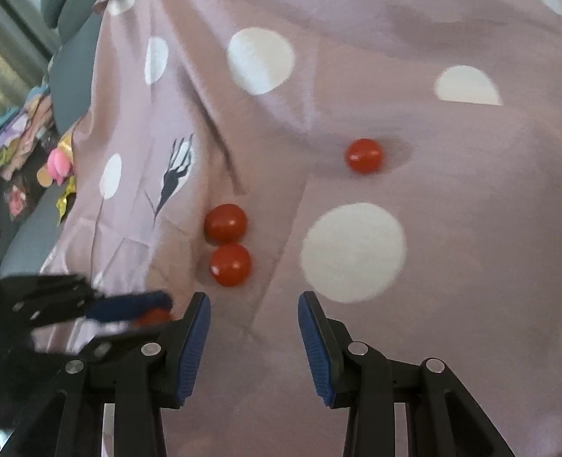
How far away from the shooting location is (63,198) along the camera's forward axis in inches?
15.49

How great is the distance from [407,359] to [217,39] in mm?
301

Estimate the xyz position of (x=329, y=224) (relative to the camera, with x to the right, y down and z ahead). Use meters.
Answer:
(0.034, -0.003, 0.184)

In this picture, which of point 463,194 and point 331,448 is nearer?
point 331,448

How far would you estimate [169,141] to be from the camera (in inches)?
10.10

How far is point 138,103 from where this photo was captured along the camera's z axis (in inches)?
11.74

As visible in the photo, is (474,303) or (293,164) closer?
(474,303)

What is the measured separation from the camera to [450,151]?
0.160m

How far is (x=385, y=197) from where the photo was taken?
0.580 ft

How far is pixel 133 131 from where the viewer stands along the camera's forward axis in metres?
0.312

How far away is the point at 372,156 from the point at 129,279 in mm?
245

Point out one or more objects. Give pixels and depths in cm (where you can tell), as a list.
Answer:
- held tomato (154, 318)
- single tomato (364, 155): 18.3 cm

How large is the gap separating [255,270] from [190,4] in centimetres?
28.5

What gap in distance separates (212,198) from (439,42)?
24.9 centimetres

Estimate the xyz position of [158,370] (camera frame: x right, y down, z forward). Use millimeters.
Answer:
(-36, 43, 67)

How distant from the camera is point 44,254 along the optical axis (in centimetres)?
36.7

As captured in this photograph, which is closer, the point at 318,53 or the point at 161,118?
the point at 318,53

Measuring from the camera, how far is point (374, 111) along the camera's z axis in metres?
0.190
